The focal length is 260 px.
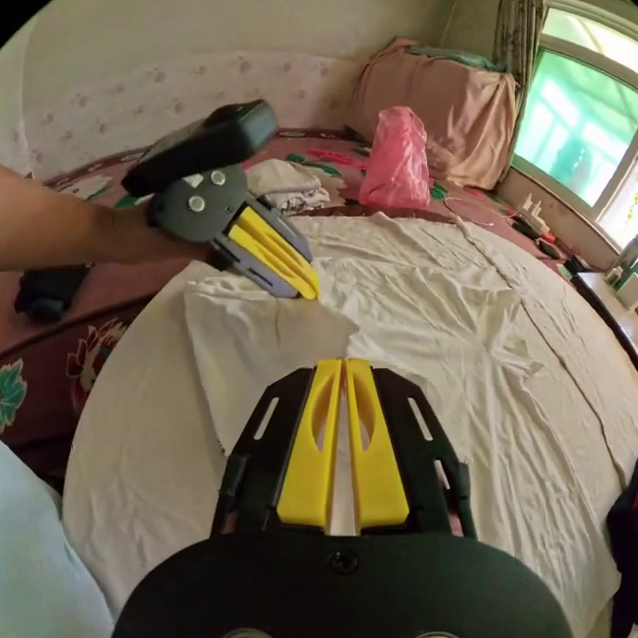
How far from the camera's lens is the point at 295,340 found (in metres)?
0.32

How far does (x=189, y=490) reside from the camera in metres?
0.20

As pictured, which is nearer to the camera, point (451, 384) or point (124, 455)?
point (124, 455)

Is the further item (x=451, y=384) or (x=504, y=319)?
(x=504, y=319)

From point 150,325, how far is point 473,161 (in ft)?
5.89

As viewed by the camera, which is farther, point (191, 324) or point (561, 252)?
point (561, 252)

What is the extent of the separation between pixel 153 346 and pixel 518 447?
0.51 meters

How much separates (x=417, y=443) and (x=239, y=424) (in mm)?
218

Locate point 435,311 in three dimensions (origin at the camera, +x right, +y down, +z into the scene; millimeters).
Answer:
(188, -17, 394)

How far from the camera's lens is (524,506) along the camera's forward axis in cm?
19.7

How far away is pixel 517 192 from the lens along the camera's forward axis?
4.253 feet

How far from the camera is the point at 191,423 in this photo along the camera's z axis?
9.56 inches

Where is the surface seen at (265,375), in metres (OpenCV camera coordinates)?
(-0.061, 0.062, 0.284)

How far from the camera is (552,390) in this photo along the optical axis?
324 mm

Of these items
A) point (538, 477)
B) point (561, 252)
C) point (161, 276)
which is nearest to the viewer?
point (538, 477)

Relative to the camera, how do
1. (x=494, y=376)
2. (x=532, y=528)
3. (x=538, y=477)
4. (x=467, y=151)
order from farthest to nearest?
(x=467, y=151) → (x=494, y=376) → (x=538, y=477) → (x=532, y=528)

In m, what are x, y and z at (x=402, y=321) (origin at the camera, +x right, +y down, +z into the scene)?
(0.123, 0.001, 0.370)

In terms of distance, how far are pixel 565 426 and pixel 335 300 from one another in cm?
44.1

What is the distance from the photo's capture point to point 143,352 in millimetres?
295

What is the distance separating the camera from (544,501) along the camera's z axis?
19.8 centimetres

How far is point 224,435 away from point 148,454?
90 millimetres

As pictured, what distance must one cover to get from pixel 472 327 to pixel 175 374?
1.431 feet

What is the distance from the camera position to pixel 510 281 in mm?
518
